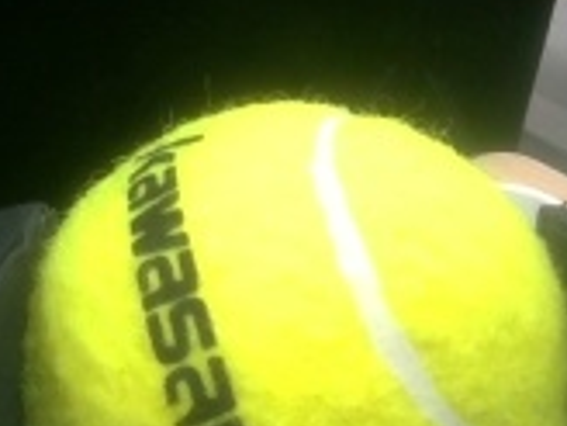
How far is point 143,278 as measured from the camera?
0.064 metres

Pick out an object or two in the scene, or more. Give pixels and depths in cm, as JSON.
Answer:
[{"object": "yellow tennis ball", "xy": [305, 372], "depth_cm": 5.9}]

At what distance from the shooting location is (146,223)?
0.067 metres

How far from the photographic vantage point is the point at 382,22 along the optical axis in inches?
51.05

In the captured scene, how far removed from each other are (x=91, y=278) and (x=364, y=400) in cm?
2.7

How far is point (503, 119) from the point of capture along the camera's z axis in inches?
54.92

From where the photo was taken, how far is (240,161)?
69 millimetres

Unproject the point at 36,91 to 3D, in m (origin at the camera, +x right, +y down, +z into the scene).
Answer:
(-0.328, -0.160, 0.965)

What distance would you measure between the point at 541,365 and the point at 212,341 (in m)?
0.031

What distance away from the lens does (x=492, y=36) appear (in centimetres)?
132.4

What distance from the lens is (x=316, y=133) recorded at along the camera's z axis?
72 mm

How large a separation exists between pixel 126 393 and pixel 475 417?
0.029 meters

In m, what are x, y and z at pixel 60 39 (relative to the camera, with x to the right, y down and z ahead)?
(-0.291, -0.225, 0.951)

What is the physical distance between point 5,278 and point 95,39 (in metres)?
0.974

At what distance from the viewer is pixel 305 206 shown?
6.4 cm
